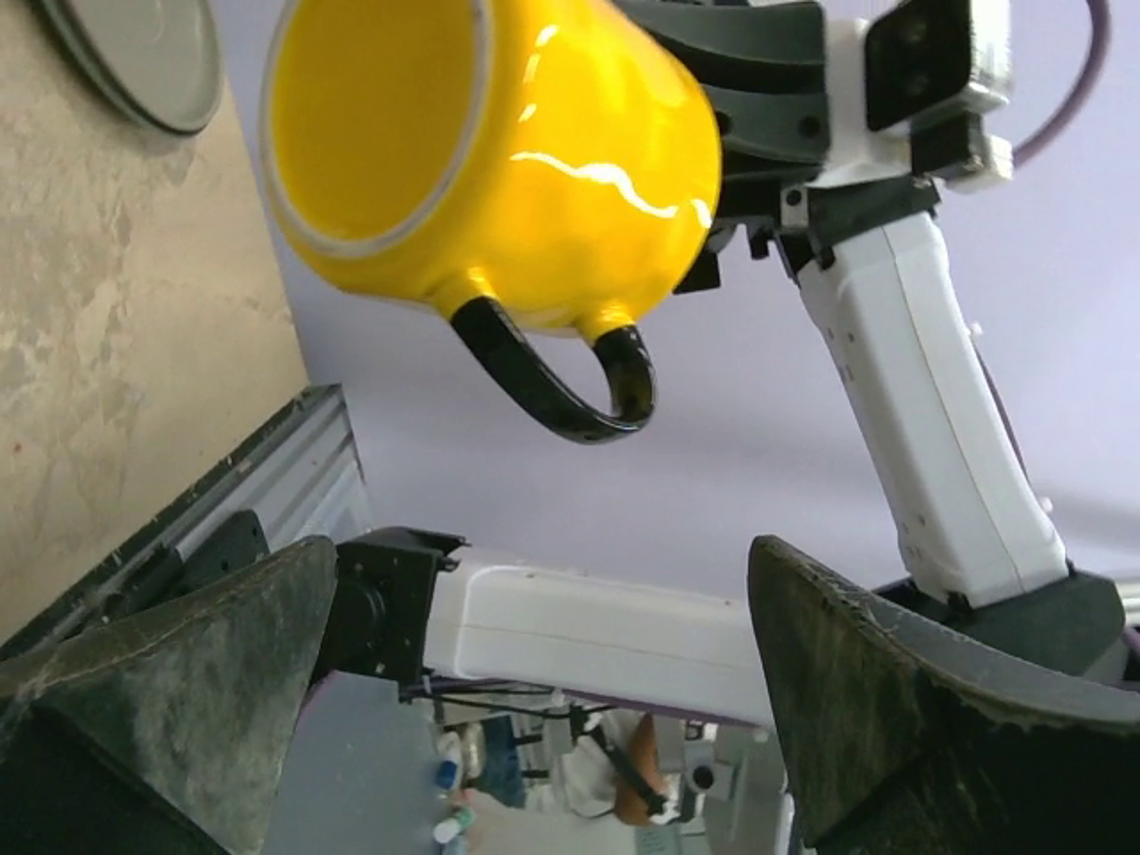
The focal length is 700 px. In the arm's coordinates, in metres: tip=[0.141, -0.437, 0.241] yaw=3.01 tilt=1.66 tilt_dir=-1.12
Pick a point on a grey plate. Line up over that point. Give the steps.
Grey plate: at (148, 52)
Where the gripper would land: left of the image
Gap right in the image ~ -0.208 m (as if seen from straight overhead; perspective puts the point's pixel right of the landing spot)
Gap up in the image ~ 0.280 m
Image right, in the arm's axes = (cos(yaw), sin(yaw)) = (cos(3.01), sin(3.01)) = (-0.991, 0.131)
Image up, in the arm's axes = (-sin(yaw), cos(yaw)) = (-0.131, -0.991)
Move = gap right * image right + gap up * image up = -0.208 * (-0.991, 0.131) + 0.280 * (-0.131, -0.991) = (0.169, -0.305) m
Goal = tip + move = (0.141, -0.437) + (0.169, -0.305) = (0.310, -0.742) m
Distance to move = sqrt(0.169**2 + (-0.305)**2) = 0.349 m
Lined up before the move (within 0.02 m)? 0.349 >= 0.02, so no
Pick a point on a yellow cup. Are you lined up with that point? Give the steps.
Yellow cup: at (501, 164)
Where the gripper would land: left of the image
Gap right in the image ~ -0.077 m (as if seen from straight overhead; perspective puts the point's pixel right of the landing spot)
Gap up in the image ~ -0.002 m
Image right, in the arm's axes = (cos(yaw), sin(yaw)) = (cos(3.01), sin(3.01)) = (-0.991, 0.131)
Image up, in the arm's axes = (-sin(yaw), cos(yaw)) = (-0.131, -0.991)
Move = gap right * image right + gap up * image up = -0.077 * (-0.991, 0.131) + (-0.002) * (-0.131, -0.991) = (0.077, -0.008) m
Goal = tip + move = (0.141, -0.437) + (0.077, -0.008) = (0.218, -0.445) m
Distance to move = sqrt(0.077**2 + (-0.008)**2) = 0.077 m
Lined up (within 0.02 m)? 0.077 >= 0.02, so no
